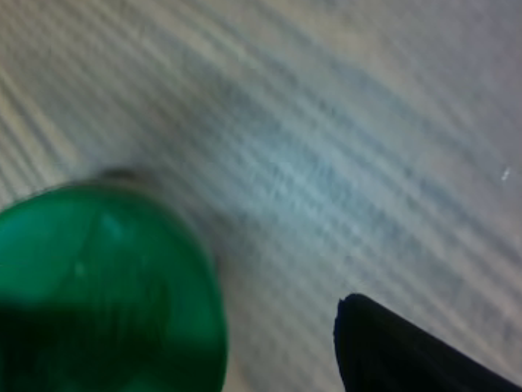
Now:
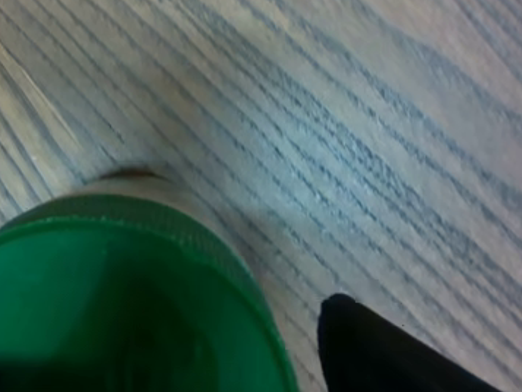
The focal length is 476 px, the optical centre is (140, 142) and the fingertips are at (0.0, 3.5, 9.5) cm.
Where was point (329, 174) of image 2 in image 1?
[282, 174]
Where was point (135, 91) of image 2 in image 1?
[121, 111]
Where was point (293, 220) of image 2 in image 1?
[254, 213]
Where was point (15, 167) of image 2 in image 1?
[23, 175]
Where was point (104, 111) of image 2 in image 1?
[96, 128]
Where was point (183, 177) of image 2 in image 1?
[162, 180]
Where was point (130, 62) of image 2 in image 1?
[117, 87]
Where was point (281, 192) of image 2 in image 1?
[243, 190]
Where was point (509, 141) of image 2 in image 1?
[425, 143]
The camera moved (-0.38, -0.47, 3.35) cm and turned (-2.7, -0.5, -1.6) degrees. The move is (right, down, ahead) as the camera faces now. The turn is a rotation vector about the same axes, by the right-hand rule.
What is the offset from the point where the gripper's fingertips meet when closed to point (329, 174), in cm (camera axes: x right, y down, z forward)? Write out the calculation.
Same point in image 1: (282, 174)
Lens distortion: small
With the camera's turn undone = (282, 174) rotated by (2.7, 0.5, 1.6) degrees = (286, 156)
Parallax in x = 286 - 329 = -43 px
Pixels from centre = 286 - 140 = 146 px
Depth = (focal length × move right - pixels from centre × move ahead) / parallax = (476 × (-0.38) - 146 × 3.35) / (-43) = (-180.88 - 489.1) / (-43) = -669.98 / (-43) = 15.6 cm
Right of the camera = (x - centre x) × depth / focal length = (329 - 140) × 15.6 / 476 = 6.2 cm
Down from the camera = (y - centre y) × depth / focal length = (174 - 142) × 15.6 / 476 = 1.0 cm
Offset = (right, down, depth) - fingertips = (6.2, 1.0, 15.6) - (0.0, 3.5, 9.5) = (6.2, -2.5, 6.1) cm
Would the fingertips close on that exact spot? no
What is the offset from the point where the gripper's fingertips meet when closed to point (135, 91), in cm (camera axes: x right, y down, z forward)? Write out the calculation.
Same point in image 1: (121, 111)
Lens distortion: small
With the camera's turn undone = (121, 111) rotated by (2.7, 0.5, 1.6) degrees = (126, 88)
Parallax in x = 126 - 135 = -9 px, too small to triangulate
Depth ≈ 15.5 cm
Right of the camera = (x - centre x) × depth / focal length = (135 - 140) × 15.5 / 476 = -0.2 cm
Down from the camera = (y - centre y) × depth / focal length = (91 - 142) × 15.5 / 476 = -1.7 cm
Offset = (right, down, depth) - fingertips = (-0.2, -1.7, 15.5) - (0.0, 3.5, 9.5) = (-0.2, -5.2, 6.0) cm
Would the fingertips close on that exact spot? no
